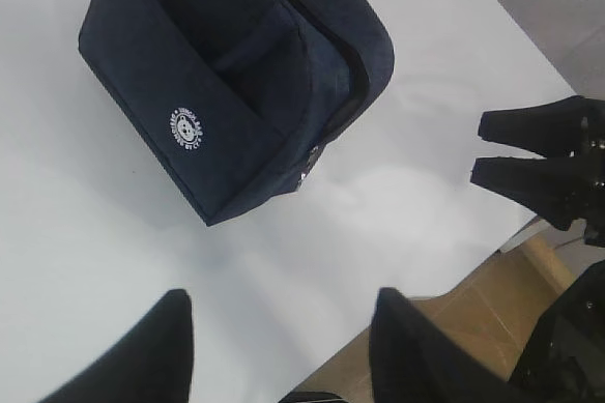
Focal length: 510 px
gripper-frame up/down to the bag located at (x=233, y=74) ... 1.8 cm up
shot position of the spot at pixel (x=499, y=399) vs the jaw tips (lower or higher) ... lower
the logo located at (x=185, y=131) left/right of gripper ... left
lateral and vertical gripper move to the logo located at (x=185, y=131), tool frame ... 8.1 cm to the left, 3.5 cm down
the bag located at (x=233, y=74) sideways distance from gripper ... 3.6 cm to the left
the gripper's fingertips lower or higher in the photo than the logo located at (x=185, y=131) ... lower
